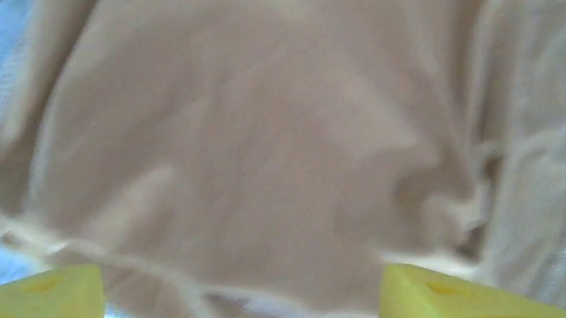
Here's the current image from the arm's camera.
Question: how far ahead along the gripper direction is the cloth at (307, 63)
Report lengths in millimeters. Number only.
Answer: 130

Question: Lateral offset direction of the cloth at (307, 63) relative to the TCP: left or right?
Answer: right

